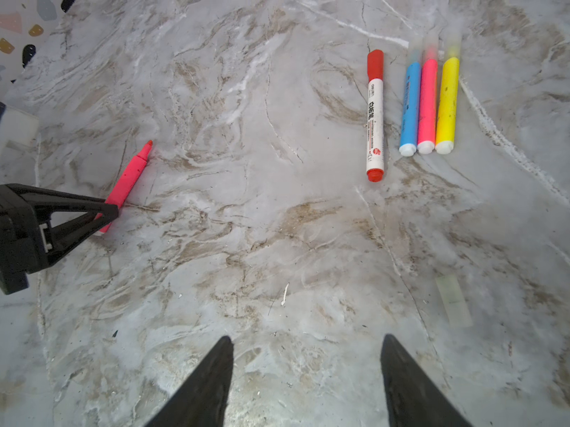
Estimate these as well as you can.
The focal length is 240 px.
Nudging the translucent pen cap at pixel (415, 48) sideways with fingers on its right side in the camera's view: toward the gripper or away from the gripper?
toward the gripper

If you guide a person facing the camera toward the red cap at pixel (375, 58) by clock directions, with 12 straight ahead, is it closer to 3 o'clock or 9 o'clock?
9 o'clock

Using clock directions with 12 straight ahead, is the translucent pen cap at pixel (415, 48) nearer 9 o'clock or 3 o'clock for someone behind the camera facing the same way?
3 o'clock

